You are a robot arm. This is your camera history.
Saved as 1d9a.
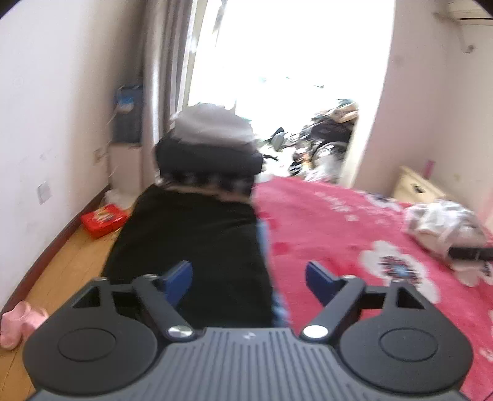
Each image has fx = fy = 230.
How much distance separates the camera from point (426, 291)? I'd estimate 0.42 meters.
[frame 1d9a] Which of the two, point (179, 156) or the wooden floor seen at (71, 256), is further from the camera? The farther one is the wooden floor seen at (71, 256).
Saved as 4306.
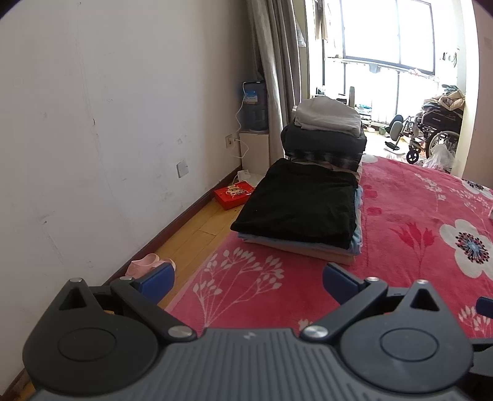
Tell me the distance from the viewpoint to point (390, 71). Roughly 2.31 meters.
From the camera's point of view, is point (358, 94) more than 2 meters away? Yes.
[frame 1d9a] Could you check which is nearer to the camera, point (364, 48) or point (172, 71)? It's point (172, 71).
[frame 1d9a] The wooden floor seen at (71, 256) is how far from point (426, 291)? Somewhere around 1.40 meters.
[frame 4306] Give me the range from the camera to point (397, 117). Depth: 2.05 meters.
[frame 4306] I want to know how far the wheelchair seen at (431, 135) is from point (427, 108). It comes to 0.27 meters.
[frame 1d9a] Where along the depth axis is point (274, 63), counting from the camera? Maybe 2.76 meters.
